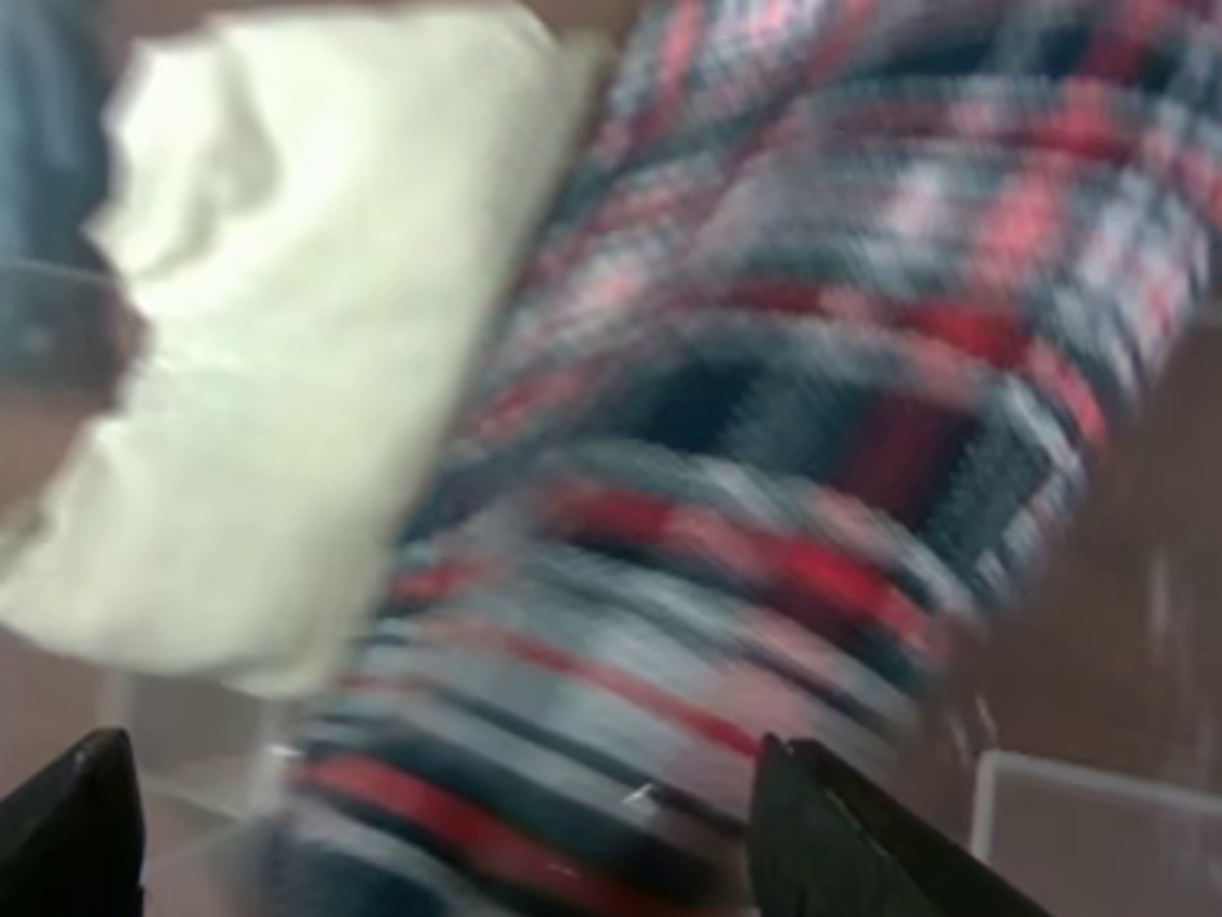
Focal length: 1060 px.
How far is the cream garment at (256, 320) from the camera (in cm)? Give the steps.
Actual span ≈ 17.9 cm
Opposite edges: (105, 661), (395, 10)
Apparent span = √((395 - 105)² + (661 - 10)²) = 713 px
Distance from the camera = focal length · actual span / apparent span = 1060 · 17.9 / 713 = 26.6 cm
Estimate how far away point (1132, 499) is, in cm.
23.6
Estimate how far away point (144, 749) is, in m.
0.365
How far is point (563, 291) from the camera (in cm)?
22.5
